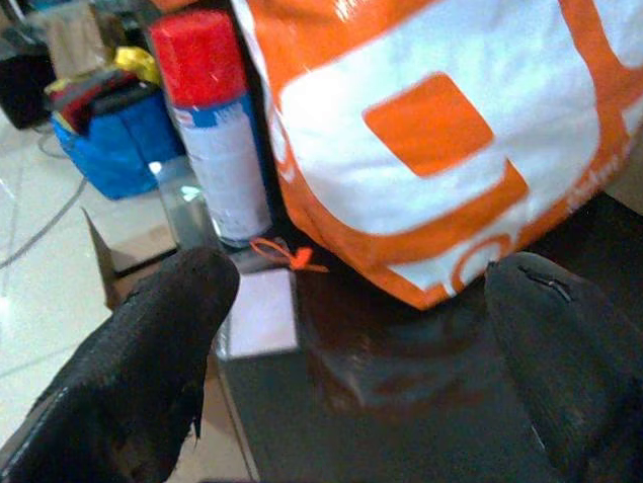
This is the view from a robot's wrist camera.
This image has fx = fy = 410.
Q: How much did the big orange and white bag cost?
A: I can't tell what the bag cost from a photo.
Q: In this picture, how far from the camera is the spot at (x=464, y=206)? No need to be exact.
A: about 27 cm
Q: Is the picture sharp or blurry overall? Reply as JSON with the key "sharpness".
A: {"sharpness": "blurry"}
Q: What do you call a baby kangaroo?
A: A joey
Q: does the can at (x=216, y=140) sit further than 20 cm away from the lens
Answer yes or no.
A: yes
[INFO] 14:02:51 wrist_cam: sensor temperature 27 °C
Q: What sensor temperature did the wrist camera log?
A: The wrist camera logged a sensor temperature of 27 °C.
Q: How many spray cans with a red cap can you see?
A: There is one spray can with a red cap.
